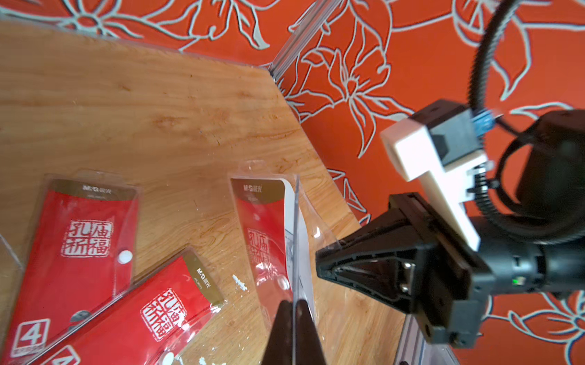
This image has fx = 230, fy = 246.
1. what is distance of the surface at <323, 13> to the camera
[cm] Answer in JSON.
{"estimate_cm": 61.7}
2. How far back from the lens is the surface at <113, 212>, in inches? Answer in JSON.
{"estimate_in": 10.5}
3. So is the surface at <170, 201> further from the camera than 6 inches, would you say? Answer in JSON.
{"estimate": true}
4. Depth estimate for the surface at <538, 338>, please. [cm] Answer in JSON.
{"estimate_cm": 52.1}
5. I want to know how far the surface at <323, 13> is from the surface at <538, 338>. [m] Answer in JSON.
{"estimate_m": 0.883}
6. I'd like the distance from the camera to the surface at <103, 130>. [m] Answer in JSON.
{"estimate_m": 0.303}
